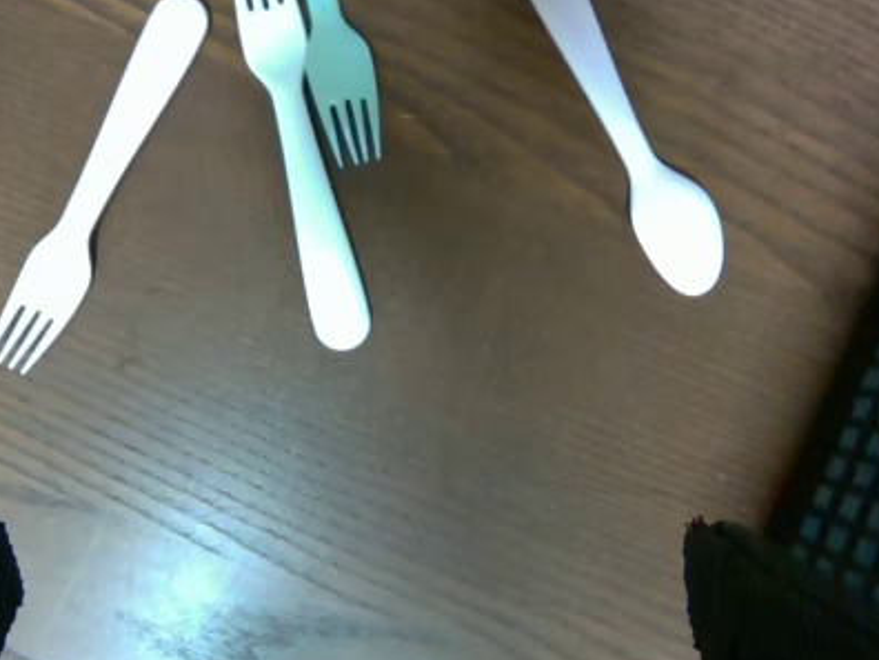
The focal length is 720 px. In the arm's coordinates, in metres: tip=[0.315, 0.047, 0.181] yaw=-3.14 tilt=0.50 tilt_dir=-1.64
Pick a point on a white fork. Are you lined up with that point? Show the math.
White fork: at (54, 281)
Going straight down, the gripper lands at: (320, 409)
Error right in the image ≈ -0.105 m
Error up in the image ≈ 0.049 m
Image right, in the arm's axes = (cos(yaw), sin(yaw)) = (cos(-3.14), sin(-3.14)) = (-1.000, -0.002)
Image up, in the arm's axes = (-sin(yaw), cos(yaw)) = (0.002, -1.000)
Move = error right × image right + error up × image up = -0.105 × (-1.000, -0.002) + 0.049 × (0.002, -1.000) = (0.105, -0.049) m
New position = tip + move = (0.315, 0.047) + (0.105, -0.049) = (0.420, -0.002) m
Distance to move = √(0.105² + (-0.049)²) = 0.116 m
Lined up (within 0.02 m)? 0.116 ≥ 0.02, so no
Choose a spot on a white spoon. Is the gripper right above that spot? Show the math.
White spoon: at (675, 218)
Going straight down, the gripper lands at: (320, 409)
Error right in the image ≈ 0.141 m
Error up in the image ≈ 0.077 m
Image right, in the arm's axes = (cos(yaw), sin(yaw)) = (cos(-3.14), sin(-3.14)) = (-1.000, -0.002)
Image up, in the arm's axes = (-sin(yaw), cos(yaw)) = (0.002, -1.000)
Move = error right × image right + error up × image up = 0.141 × (-1.000, -0.002) + 0.077 × (0.002, -1.000) = (-0.141, -0.077) m
New position = tip + move = (0.315, 0.047) + (-0.141, -0.077) = (0.174, -0.030) m
Distance to move = √((-0.141)² + (-0.077)²) = 0.161 m
Lined up (within 0.02 m)? 0.161 ≥ 0.02, so no
